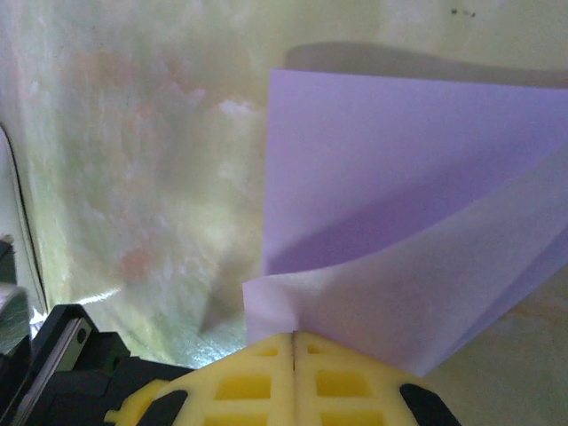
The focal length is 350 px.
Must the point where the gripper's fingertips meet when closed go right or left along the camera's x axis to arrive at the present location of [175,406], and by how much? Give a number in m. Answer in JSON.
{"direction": "left", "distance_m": 0.021}

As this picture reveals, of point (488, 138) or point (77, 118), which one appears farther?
point (77, 118)

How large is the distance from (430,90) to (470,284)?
0.04 m

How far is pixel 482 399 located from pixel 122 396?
0.353 ft

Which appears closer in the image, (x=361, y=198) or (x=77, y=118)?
(x=361, y=198)

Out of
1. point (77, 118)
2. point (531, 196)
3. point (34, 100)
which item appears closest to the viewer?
point (531, 196)

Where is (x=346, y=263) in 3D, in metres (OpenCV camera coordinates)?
(0.014, 0.012, 0.081)

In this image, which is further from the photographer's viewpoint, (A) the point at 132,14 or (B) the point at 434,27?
(A) the point at 132,14

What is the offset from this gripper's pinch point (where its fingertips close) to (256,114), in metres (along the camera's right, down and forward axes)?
(-0.011, -0.066, 0.012)

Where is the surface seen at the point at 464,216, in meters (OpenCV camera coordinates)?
(0.035, 0.000, 0.067)

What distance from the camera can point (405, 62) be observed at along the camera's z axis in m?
0.07

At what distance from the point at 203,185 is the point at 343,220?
65 mm

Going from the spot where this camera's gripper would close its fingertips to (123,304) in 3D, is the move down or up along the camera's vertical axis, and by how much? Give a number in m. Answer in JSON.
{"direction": "down", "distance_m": 0.024}

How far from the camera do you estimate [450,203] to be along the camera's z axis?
69 mm

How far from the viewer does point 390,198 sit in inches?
3.05

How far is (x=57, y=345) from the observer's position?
0.13 meters

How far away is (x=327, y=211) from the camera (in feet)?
0.30

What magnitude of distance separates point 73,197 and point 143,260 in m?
0.11

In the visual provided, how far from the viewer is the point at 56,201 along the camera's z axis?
28.4cm

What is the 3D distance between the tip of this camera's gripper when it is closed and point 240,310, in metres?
0.04

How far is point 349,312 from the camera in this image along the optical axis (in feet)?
0.27

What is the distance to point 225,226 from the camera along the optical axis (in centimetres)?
12.8

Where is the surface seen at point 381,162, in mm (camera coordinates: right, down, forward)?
(21, -11, 77)

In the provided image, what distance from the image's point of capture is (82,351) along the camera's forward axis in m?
0.14

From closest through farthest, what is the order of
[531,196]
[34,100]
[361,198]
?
[531,196] → [361,198] → [34,100]

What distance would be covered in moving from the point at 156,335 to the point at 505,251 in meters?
0.19

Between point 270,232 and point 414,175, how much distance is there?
0.05 m
